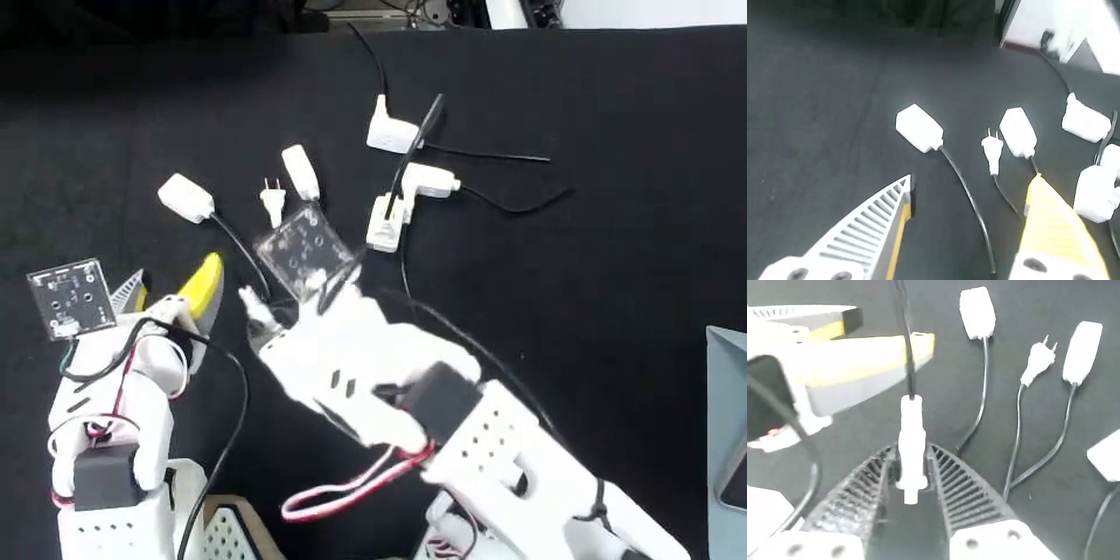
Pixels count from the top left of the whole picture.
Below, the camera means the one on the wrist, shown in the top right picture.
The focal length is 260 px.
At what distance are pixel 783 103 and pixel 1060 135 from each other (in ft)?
1.095

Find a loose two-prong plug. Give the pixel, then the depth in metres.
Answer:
[992, 150], 0.292 metres

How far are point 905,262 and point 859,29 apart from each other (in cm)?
33.9

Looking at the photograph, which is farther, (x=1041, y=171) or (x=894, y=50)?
(x=894, y=50)

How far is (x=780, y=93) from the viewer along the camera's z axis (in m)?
0.303

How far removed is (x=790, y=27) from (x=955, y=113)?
0.268m

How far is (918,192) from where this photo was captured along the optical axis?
25.6 cm

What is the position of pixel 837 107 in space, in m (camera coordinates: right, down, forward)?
(-0.102, -0.034, 0.304)

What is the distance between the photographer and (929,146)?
27.8 cm

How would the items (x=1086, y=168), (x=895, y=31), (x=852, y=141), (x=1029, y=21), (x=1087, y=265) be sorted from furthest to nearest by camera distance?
(x=1029, y=21), (x=895, y=31), (x=1086, y=168), (x=852, y=141), (x=1087, y=265)

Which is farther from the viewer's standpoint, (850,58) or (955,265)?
(850,58)

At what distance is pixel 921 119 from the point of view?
0.284 meters

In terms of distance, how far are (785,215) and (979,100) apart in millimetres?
256

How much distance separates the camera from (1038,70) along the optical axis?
1.377 feet

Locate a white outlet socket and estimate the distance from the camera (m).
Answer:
(919, 129), 0.277 m

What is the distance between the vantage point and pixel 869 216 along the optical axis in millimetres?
95

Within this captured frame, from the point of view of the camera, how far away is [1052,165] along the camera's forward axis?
30.6 centimetres

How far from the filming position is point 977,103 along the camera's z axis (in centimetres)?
34.8

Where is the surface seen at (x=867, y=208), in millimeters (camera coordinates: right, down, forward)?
(-22, 27, 98)
